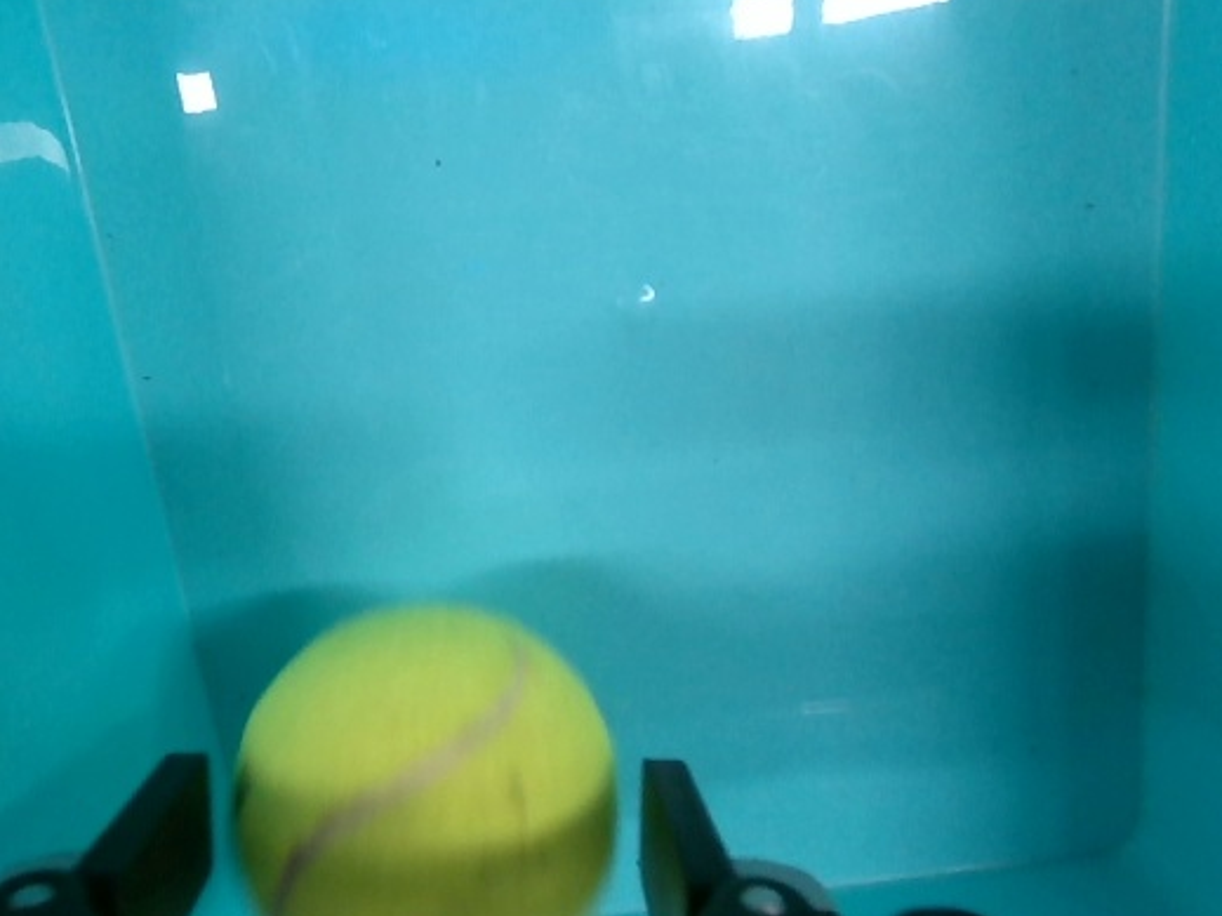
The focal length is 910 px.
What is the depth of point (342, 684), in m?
0.167
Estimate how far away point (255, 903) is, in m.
0.155
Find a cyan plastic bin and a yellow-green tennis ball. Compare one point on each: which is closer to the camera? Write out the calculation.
Cyan plastic bin: pixel (716, 288), depth ≈ 19.3 cm
Yellow-green tennis ball: pixel (424, 801), depth ≈ 15.0 cm
Depths: 15.0 < 19.3
Closer: yellow-green tennis ball
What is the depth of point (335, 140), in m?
0.185
